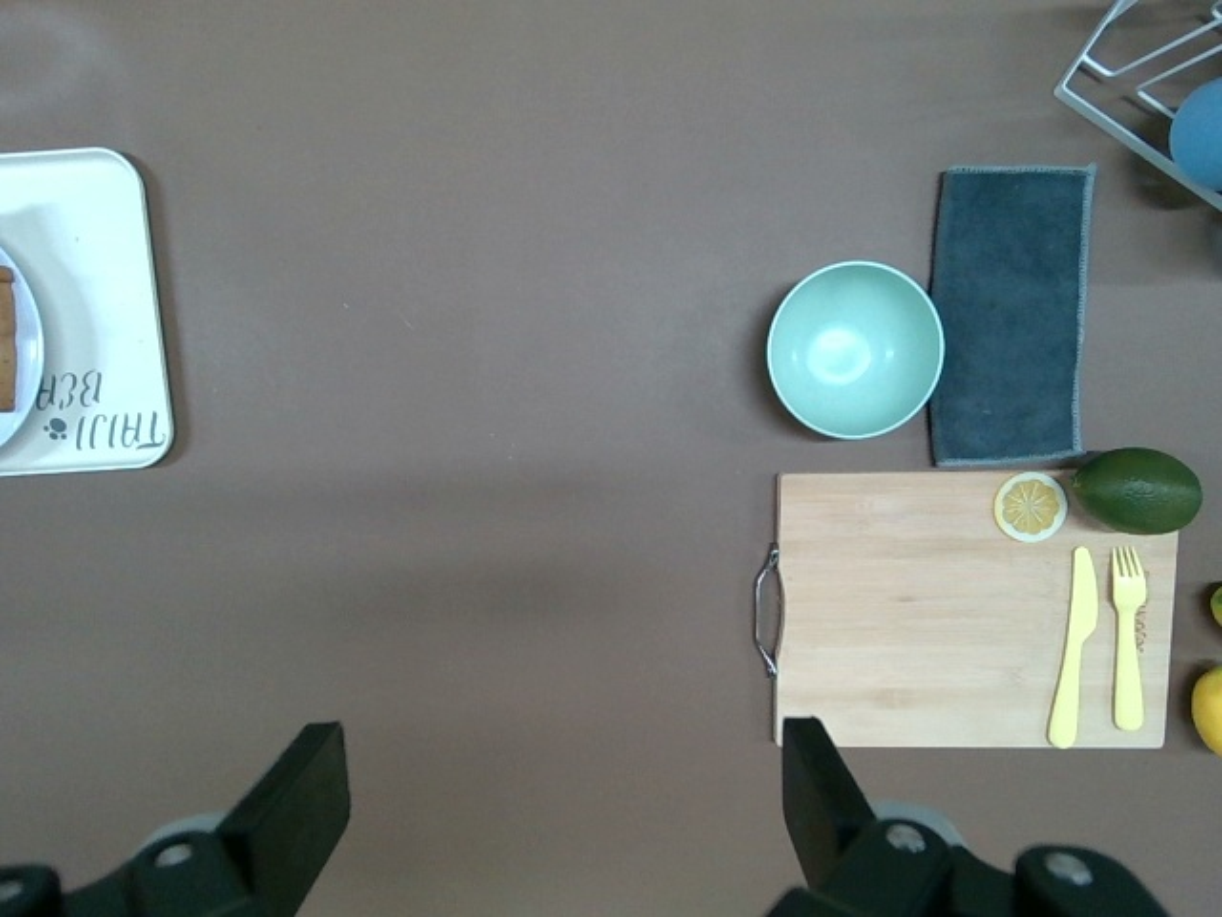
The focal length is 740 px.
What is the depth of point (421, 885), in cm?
66.8
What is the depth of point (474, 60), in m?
0.591
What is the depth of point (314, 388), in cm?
62.4
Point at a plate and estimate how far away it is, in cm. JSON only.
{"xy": [27, 314], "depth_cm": 62.0}
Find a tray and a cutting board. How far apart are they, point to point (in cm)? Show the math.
Tray: pixel (73, 220), depth ≈ 61.4 cm
Cutting board: pixel (923, 619), depth ≈ 61.8 cm
Offset in the image plane ≈ 78.8 cm
Depth offset = 61.8 − 61.4 = 0.4 cm
Distance = √(offset in the image plane² + depth offset²) = √(78.8² + 0.4²) = 78.8 cm
